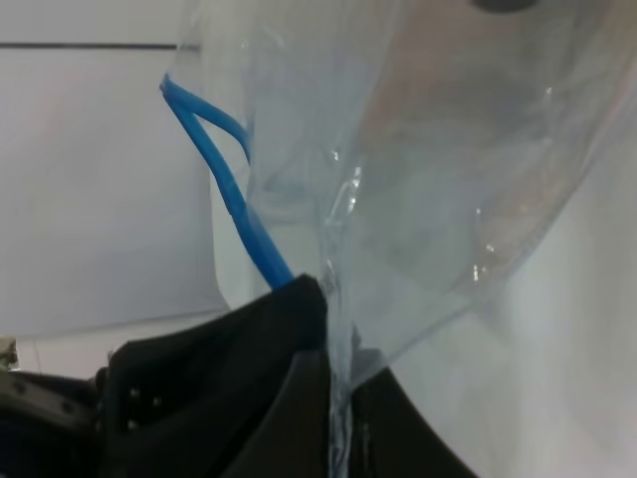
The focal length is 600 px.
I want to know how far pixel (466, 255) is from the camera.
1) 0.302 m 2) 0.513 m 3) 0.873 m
1

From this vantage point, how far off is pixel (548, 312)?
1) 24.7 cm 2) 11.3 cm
1

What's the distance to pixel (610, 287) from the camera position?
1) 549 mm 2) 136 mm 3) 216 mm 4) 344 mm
3

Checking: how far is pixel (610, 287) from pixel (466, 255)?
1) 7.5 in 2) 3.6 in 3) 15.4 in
2

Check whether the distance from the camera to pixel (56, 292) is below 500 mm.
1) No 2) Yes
1

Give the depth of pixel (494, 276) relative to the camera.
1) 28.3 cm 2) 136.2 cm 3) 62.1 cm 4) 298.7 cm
1

